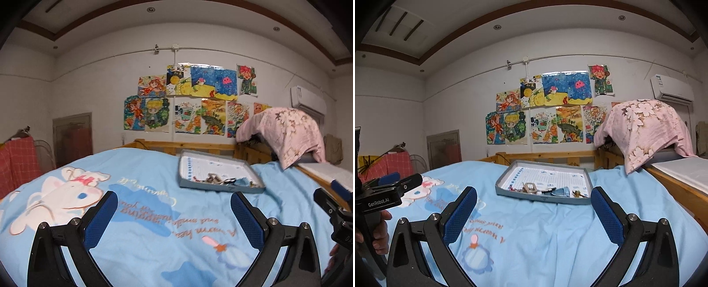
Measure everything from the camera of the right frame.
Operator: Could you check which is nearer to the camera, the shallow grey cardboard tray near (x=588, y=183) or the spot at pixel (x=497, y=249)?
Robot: the spot at pixel (x=497, y=249)
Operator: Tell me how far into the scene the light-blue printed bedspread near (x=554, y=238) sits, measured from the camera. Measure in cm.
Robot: roughly 25.4 centimeters
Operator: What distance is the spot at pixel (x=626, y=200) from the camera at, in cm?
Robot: roughly 30.0 centimeters
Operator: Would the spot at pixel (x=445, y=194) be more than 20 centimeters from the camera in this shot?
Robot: yes
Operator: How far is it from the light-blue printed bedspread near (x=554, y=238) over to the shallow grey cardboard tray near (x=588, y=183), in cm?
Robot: roughly 30.4 centimeters
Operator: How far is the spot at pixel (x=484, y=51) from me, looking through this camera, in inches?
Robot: roughly 56.5 inches
